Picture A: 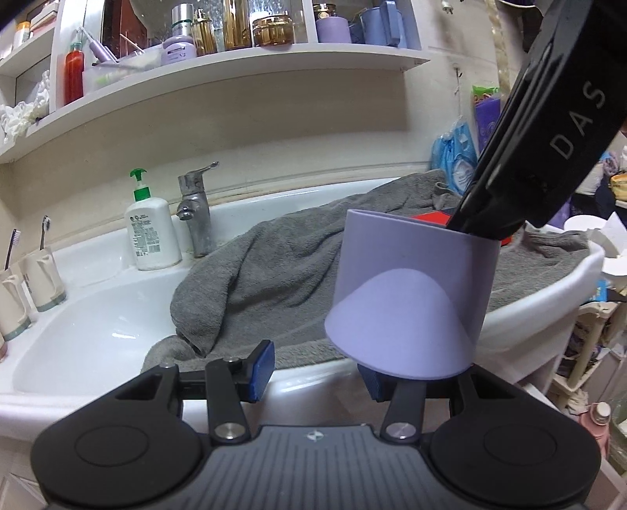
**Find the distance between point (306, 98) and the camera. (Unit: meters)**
0.509 metres

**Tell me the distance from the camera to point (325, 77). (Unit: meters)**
0.499 metres

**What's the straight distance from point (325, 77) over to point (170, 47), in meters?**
0.306 metres

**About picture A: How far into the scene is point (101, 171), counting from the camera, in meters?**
0.465 metres

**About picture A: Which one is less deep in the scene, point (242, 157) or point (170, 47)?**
point (170, 47)

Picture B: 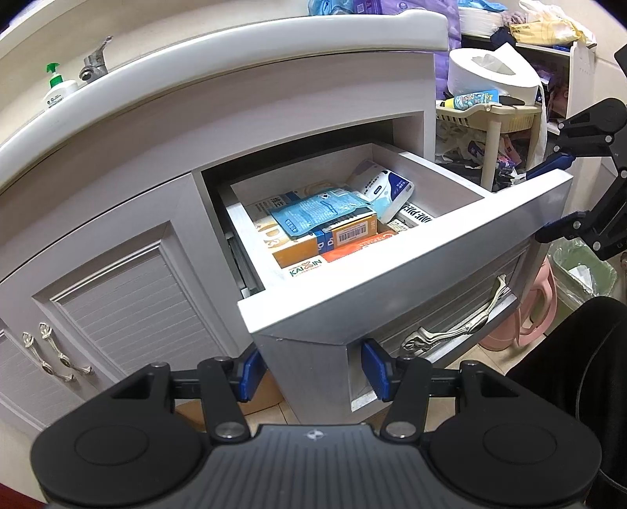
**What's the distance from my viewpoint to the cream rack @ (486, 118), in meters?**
0.410 metres

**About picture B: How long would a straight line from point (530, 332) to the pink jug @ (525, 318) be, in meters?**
0.044 metres

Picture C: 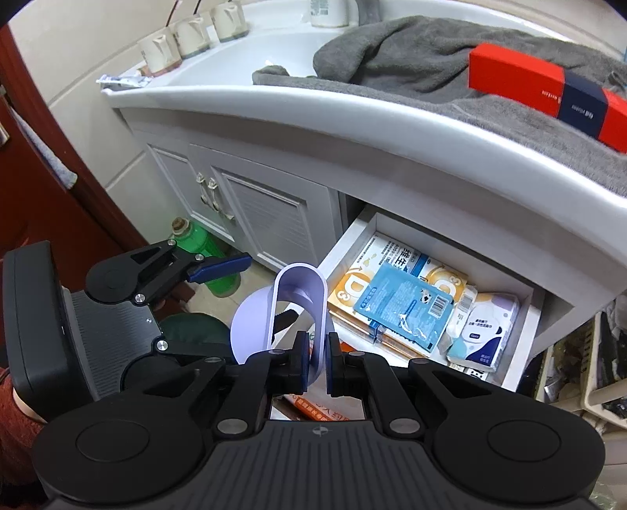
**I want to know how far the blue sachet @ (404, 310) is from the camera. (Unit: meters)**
0.299 metres

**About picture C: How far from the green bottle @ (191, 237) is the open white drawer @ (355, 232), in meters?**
0.564 metres

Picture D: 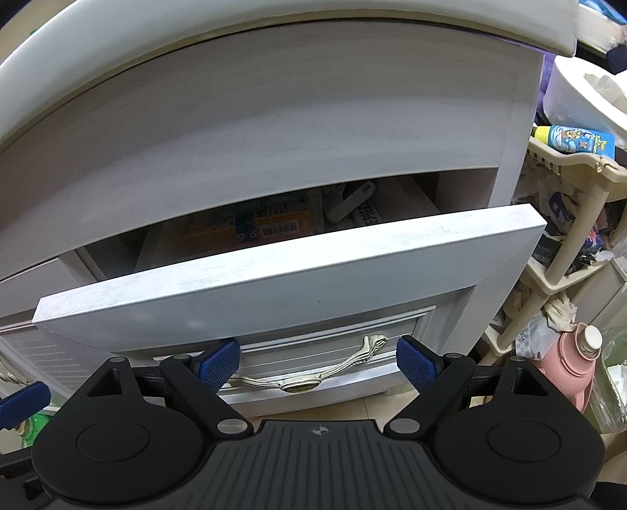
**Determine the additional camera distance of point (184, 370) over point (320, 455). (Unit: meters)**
0.035 metres

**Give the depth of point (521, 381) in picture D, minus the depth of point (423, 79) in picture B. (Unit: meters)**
-0.218 metres

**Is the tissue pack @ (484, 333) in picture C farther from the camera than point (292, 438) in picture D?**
yep

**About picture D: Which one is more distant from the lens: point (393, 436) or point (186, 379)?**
point (186, 379)

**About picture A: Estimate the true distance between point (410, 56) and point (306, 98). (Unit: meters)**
0.220 metres

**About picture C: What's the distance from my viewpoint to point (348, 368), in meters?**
0.095 metres

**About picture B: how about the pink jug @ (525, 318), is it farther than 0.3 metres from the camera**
yep

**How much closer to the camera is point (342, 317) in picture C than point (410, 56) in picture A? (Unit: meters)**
0.066 metres

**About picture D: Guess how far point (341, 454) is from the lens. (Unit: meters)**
0.046 metres

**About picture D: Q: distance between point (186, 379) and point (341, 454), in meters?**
0.051 metres

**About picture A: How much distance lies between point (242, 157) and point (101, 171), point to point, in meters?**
0.306 metres

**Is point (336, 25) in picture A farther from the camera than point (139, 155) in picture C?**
nope

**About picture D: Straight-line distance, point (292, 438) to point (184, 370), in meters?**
0.047 metres

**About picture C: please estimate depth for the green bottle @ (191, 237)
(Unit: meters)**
0.741 metres

